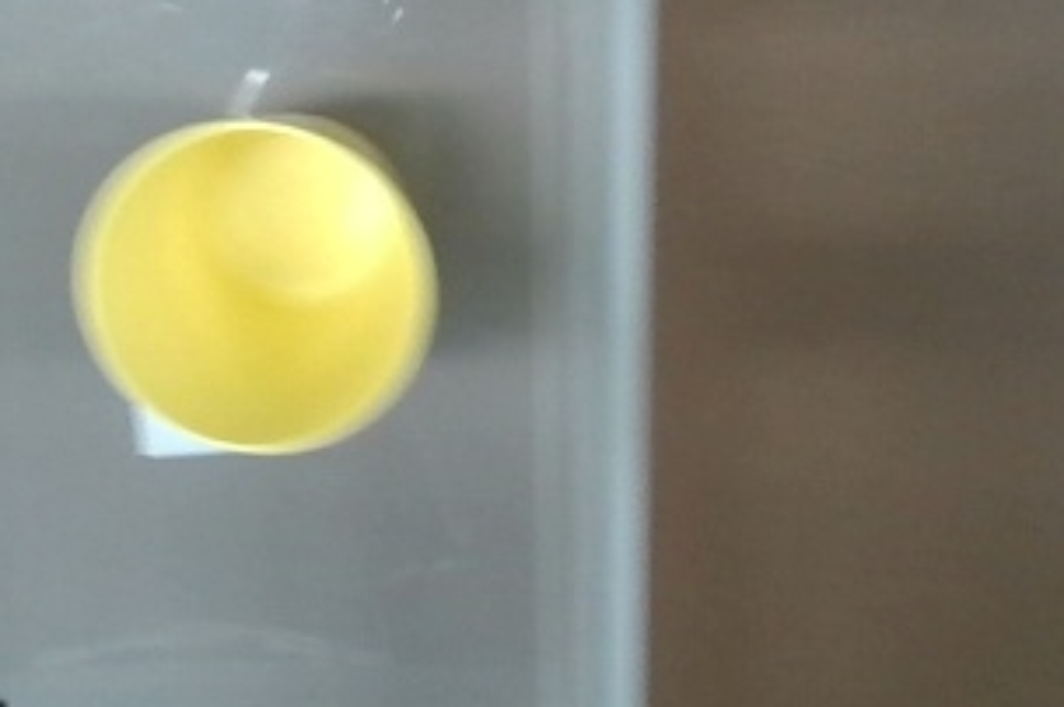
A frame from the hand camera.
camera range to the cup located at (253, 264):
38.3 centimeters
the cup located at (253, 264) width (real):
8.0 centimeters
